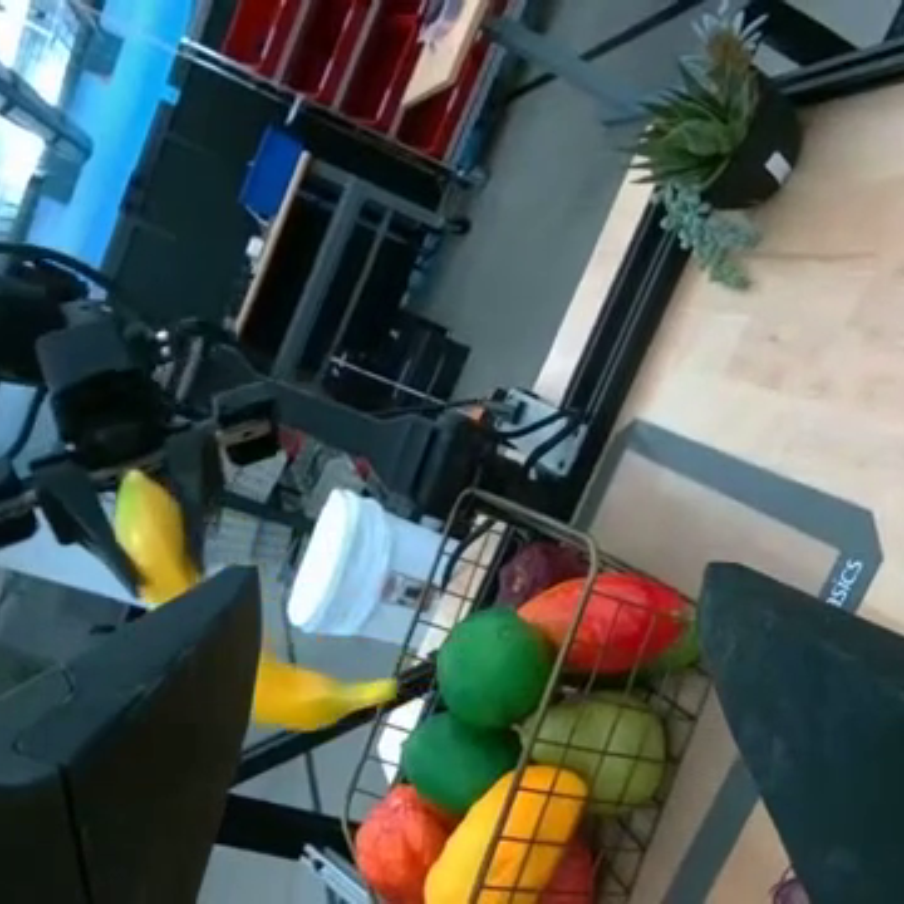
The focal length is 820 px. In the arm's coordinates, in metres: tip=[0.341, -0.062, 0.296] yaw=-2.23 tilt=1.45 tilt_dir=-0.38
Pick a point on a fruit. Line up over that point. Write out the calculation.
Fruit: pixel (493, 661)
Spot straight below the gripper: right of the image
Gap right in the image ≈ -0.258 m
Gap up in the image ≈ 0.225 m
Image right, in the arm's axes = (cos(yaw), sin(yaw)) = (cos(-2.23), sin(-2.23)) = (-0.612, -0.790)
Image up, in the arm's axes = (-sin(yaw), cos(yaw)) = (0.790, -0.612)
Move = gap right × image right + gap up × image up = -0.258 × (-0.612, -0.790) + 0.225 × (0.790, -0.612) = (0.336, 0.066) m
Goal = tip + move = (0.341, -0.062) + (0.336, 0.066) = (0.677, 0.004) m
Length of the move = √(0.336² + 0.066²) = 0.342 m
Lined up before the move (within 0.02 m)? 0.342 ≥ 0.02, so no
